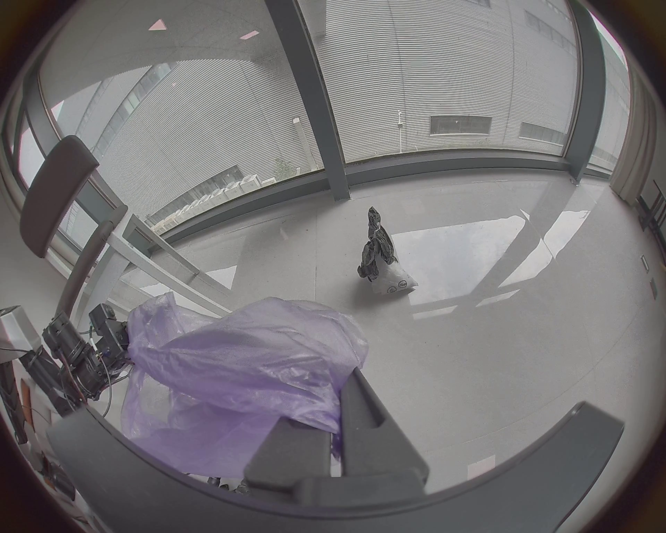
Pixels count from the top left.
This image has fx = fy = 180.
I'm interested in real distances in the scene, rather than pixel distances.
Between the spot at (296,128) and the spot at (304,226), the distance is thirty-nine centimetres.
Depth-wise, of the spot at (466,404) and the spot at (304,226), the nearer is the spot at (466,404).
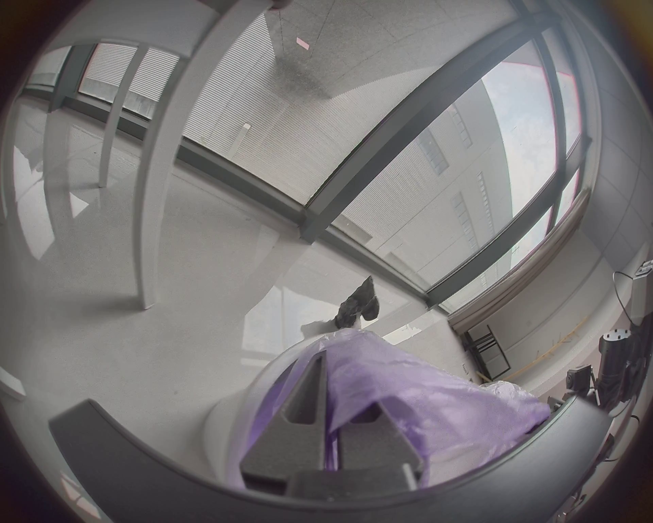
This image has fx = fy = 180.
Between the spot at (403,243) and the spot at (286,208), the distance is seventy-three centimetres.
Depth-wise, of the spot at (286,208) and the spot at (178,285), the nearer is the spot at (178,285).
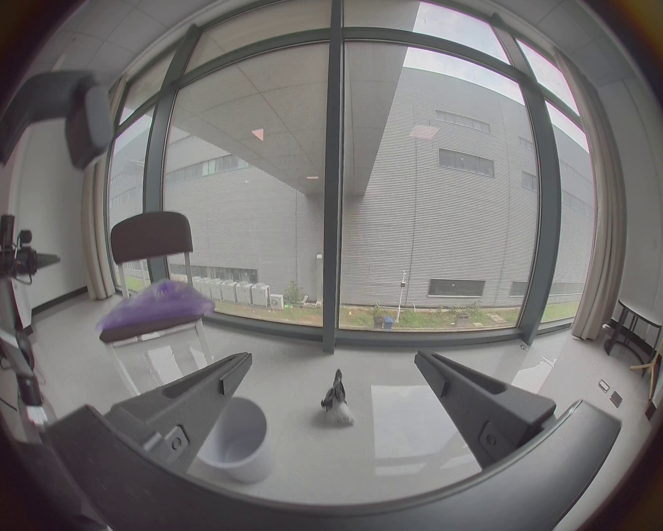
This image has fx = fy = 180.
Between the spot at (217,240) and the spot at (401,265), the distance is one hundred eighteen centimetres.
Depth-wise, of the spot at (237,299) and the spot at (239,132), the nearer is the spot at (239,132).
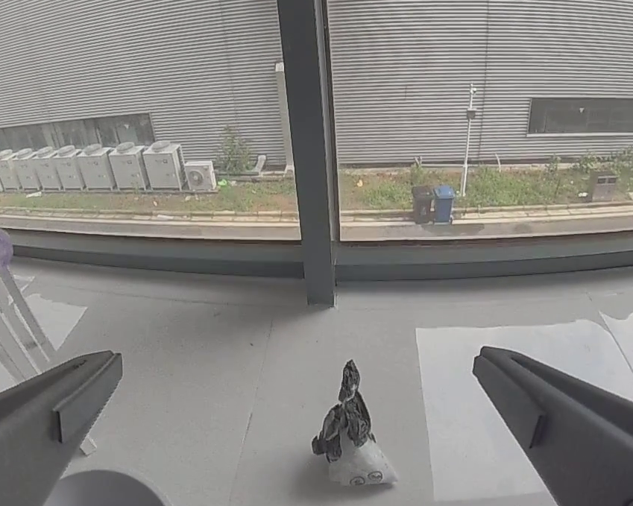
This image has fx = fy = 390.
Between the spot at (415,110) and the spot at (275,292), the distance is fifty-six centimetres.
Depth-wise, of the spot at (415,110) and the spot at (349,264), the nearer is the spot at (415,110).
